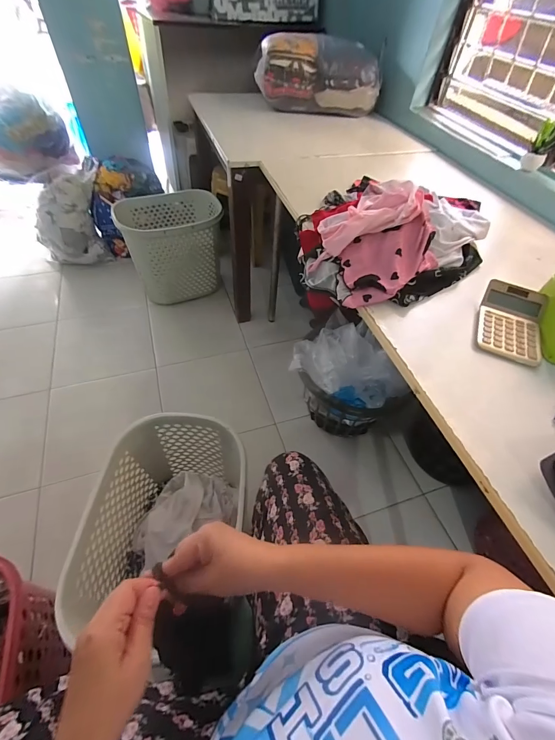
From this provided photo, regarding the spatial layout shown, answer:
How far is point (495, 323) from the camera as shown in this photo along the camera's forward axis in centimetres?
61.0

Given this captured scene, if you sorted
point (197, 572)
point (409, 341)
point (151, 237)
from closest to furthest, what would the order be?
1. point (197, 572)
2. point (409, 341)
3. point (151, 237)

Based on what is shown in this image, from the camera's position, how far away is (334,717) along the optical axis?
228 millimetres

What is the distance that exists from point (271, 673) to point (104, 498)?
0.507m

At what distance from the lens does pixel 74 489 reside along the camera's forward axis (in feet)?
3.469

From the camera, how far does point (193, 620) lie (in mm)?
518

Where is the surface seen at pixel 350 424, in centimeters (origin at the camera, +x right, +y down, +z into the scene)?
(24.8, 18.4, 110.1)

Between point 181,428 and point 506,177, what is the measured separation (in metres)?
1.226

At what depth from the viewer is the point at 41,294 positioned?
5.551 ft

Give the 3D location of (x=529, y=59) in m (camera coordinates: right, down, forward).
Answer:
(0.913, -1.125, 1.176)

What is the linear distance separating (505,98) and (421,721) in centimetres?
171.9

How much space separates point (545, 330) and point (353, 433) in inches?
25.21

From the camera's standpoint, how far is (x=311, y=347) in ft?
3.437

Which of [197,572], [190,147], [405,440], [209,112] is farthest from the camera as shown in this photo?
[190,147]

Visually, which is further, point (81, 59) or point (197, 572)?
point (81, 59)

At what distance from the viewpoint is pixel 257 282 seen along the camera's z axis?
5.049 ft

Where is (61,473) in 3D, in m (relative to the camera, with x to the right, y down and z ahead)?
(-0.721, 0.344, 1.086)

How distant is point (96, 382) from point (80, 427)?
20.3cm

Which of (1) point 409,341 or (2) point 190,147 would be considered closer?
(1) point 409,341

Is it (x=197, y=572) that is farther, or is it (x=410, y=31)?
(x=410, y=31)

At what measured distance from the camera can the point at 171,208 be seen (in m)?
1.593

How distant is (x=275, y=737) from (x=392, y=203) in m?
0.779

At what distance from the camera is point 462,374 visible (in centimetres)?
54.5
